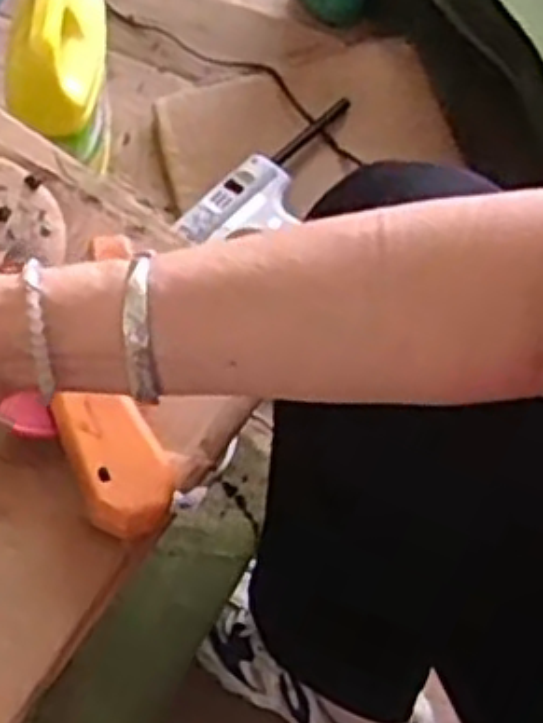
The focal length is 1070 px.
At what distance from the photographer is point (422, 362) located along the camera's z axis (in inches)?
16.49

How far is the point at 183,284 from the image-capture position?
0.417m

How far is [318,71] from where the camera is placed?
109.3 cm

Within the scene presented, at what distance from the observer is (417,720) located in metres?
0.733

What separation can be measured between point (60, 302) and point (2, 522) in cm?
16.8

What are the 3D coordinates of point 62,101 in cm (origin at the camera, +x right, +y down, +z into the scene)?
(-16.6, -20.1, 86.8)

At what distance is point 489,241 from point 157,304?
0.125m

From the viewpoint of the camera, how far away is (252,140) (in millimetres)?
1057

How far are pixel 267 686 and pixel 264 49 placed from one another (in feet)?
2.062

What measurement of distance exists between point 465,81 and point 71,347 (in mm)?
710

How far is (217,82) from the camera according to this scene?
42.54 inches

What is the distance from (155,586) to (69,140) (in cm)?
36.4

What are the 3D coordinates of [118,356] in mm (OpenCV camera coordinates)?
(-61, -1, 426)

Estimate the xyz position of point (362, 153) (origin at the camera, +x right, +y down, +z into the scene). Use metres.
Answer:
(0.083, -0.192, 1.064)

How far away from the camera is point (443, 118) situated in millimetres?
1073

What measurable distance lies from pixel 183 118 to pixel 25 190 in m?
0.439

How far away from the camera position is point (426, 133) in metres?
1.069

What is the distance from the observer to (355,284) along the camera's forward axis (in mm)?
410
